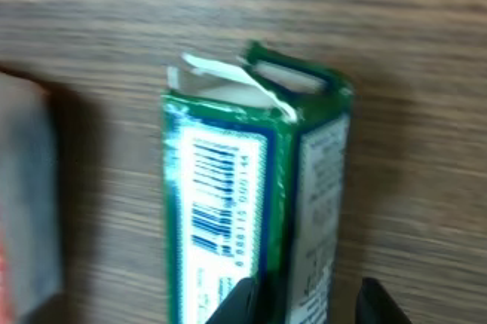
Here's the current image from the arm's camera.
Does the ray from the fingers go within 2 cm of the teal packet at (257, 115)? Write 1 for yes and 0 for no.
0
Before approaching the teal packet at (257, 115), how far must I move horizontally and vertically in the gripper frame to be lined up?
0.9 cm left and 3.6 cm up
